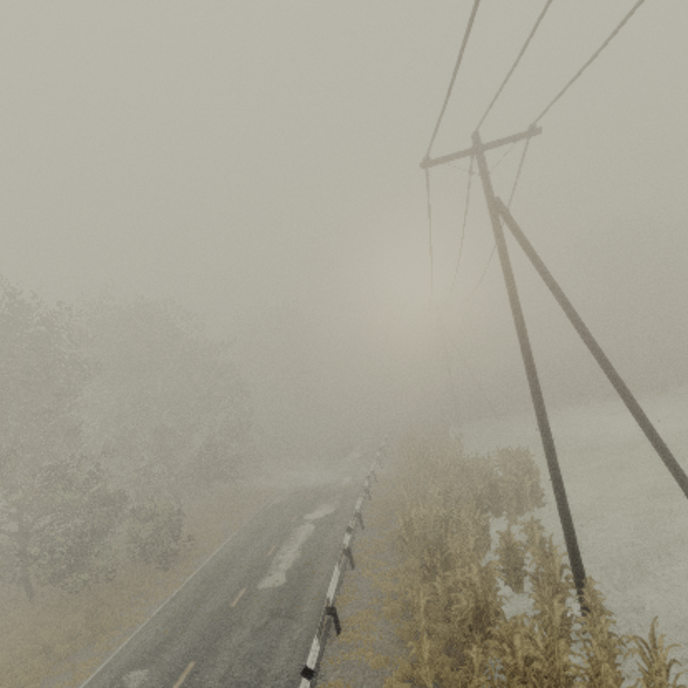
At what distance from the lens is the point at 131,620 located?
1970 centimetres

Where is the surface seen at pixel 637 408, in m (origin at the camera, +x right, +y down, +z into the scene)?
(7.01, 1.61, 12.90)

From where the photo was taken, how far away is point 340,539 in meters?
23.4

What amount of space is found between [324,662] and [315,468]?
3261cm

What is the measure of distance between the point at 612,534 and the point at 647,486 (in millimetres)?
5797

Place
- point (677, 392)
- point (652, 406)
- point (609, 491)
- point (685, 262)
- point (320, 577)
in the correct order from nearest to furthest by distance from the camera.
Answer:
point (320, 577)
point (609, 491)
point (652, 406)
point (677, 392)
point (685, 262)

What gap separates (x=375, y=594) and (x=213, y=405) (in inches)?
955

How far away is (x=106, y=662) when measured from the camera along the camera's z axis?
1618cm

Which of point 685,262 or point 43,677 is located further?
point 685,262

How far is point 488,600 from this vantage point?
12.9m

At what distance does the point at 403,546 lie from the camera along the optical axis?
1887 cm

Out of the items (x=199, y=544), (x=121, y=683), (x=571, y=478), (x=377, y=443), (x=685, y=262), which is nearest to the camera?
(x=121, y=683)

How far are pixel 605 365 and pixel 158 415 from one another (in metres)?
34.0

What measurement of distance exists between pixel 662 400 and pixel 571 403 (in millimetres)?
7549

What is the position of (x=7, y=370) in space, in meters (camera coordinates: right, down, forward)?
(-15.16, 1.28, 23.28)

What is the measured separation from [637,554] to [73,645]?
64.2ft

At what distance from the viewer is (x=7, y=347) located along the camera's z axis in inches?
943

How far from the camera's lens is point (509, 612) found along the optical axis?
14.6 metres

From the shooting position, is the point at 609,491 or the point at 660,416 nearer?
the point at 609,491

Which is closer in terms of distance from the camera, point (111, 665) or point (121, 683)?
point (121, 683)
